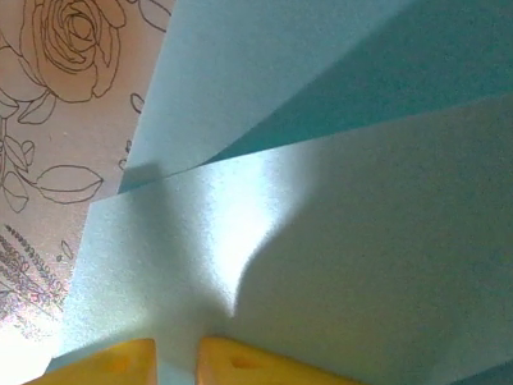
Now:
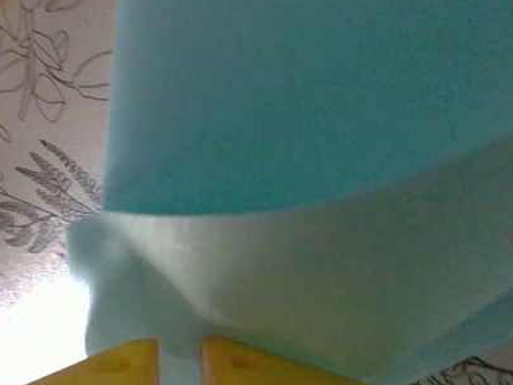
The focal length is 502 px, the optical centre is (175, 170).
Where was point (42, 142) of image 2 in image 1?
[7, 227]
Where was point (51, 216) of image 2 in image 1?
[11, 291]
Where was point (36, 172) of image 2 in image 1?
[0, 251]
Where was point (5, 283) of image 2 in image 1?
out of view
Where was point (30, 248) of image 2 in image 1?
out of view
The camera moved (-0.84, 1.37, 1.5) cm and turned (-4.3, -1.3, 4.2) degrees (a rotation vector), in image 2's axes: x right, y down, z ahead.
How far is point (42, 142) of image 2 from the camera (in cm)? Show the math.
In image 1: (7, 227)
Lens distortion: small
Corrected for the turn = (7, 227) rotated by (4.3, 1.3, -4.2) degrees = (24, 200)
Disparity in y = 200 - 142 = 58 px
Pixels from centre = 200 - 170 = 30 px
Depth = (focal length * move down - pixels from centre * move ahead) / disparity = (502 * 1.37 - 30 * 1.5) / 58 = (687.74 - 45) / 58 = 642.74 / 58 = 11.1 cm
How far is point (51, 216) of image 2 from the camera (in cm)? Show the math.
In image 1: (11, 291)
Lens distortion: small
Corrected for the turn = (11, 291) rotated by (4.3, 1.3, -4.2) degrees = (34, 262)
Disparity in y = 262 - 216 = 46 px
Pixels from centre = 262 - 170 = 92 px
Depth = (focal length * move down - pixels from centre * move ahead) / disparity = (502 * 1.37 - 92 * 1.5) / 46 = (687.74 - 138) / 46 = 549.74 / 46 = 12.0 cm
